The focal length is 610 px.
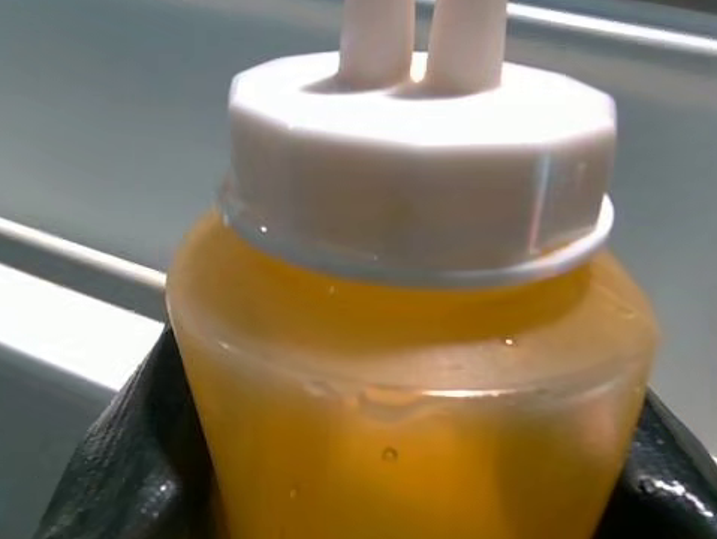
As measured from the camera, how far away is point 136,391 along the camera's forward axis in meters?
0.065

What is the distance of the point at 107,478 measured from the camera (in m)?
0.058

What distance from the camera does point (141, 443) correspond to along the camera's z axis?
0.201 ft

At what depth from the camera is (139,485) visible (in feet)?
0.191

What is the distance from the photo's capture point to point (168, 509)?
0.058 metres

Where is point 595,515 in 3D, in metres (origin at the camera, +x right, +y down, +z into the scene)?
(0.024, 0.026, 0.064)

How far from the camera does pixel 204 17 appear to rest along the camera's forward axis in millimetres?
189

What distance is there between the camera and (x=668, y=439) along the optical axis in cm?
6.7

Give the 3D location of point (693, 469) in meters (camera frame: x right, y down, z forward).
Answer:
(0.035, 0.021, 0.064)

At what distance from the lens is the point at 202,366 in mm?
66

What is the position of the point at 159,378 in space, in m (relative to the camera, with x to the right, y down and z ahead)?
(-0.022, 0.012, 0.065)

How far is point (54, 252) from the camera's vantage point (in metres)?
0.163
